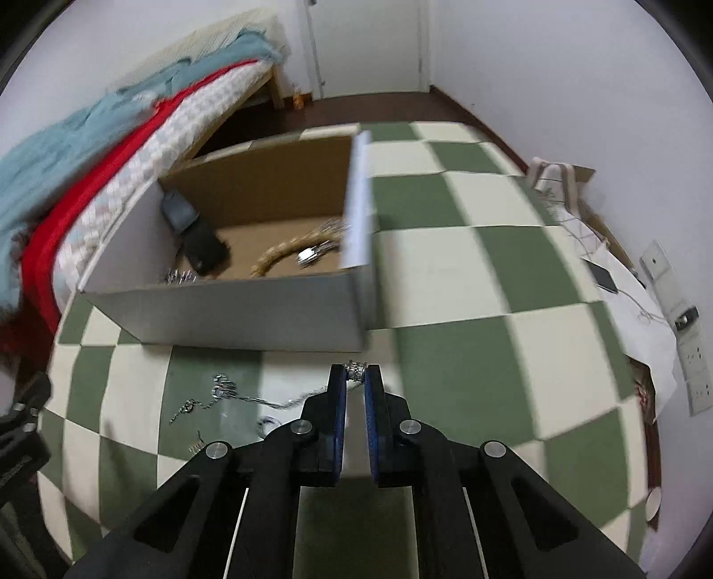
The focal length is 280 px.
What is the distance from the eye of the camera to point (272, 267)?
0.189 meters

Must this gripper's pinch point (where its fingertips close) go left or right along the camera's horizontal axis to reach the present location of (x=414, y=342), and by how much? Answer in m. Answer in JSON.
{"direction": "right", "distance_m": 0.032}

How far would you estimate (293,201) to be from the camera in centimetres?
20.1

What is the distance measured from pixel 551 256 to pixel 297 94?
2.155 meters

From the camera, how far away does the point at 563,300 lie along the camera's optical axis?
0.154 metres

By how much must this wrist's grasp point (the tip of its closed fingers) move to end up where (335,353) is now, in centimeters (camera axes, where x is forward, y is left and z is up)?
(2.3, 1.2, 0.8)

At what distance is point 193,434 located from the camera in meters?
0.129

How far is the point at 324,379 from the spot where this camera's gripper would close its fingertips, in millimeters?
23

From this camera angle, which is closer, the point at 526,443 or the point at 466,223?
the point at 526,443

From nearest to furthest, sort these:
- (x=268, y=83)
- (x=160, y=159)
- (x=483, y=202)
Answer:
1. (x=483, y=202)
2. (x=160, y=159)
3. (x=268, y=83)

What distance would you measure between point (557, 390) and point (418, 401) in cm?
8.7

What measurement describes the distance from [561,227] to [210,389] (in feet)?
1.003

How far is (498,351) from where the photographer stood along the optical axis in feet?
0.466

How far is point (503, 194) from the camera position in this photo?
21.8 centimetres

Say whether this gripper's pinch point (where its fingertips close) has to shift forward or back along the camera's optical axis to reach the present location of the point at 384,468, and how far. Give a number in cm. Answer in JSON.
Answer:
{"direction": "back", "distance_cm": 6.9}

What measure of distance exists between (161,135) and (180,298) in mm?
700

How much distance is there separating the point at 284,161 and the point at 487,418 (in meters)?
0.206

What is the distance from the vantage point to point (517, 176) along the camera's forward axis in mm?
235

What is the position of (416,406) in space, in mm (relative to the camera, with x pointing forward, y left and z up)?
(131, -32, -53)

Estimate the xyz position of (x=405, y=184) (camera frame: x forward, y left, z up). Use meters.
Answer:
(0.231, -0.046, 0.108)

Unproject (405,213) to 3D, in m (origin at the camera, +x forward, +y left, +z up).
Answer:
(0.209, -0.040, 0.072)

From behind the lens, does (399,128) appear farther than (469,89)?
No

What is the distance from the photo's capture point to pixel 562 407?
118 mm

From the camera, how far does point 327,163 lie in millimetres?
174

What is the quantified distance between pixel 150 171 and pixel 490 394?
0.665 meters

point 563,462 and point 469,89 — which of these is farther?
point 469,89

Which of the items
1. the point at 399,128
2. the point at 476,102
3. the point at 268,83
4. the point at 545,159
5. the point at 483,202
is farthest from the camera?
the point at 268,83
